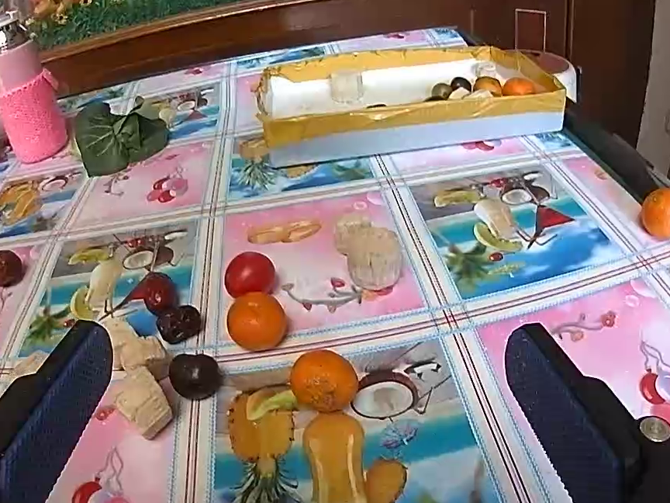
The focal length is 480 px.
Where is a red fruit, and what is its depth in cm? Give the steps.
Pixel: (247, 272)
Edge pixels: (224, 277), (274, 268)
Span in pixels = √((274 − 224)² + (277 − 268)²) = 51 px
True span ≈ 3.1 cm
Depth = focal length × true span / span in pixels = 480 × 3.1 / 51 = 29.2 cm
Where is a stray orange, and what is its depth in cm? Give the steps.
Pixel: (257, 321)
Edge pixels: (226, 321), (287, 321)
Span in pixels = 287 − 226 = 61 px
True span ≈ 3.3 cm
Depth = focal length × true span / span in pixels = 480 × 3.3 / 61 = 26.0 cm
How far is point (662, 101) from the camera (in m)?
1.314
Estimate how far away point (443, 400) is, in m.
0.212
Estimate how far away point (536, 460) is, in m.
0.170
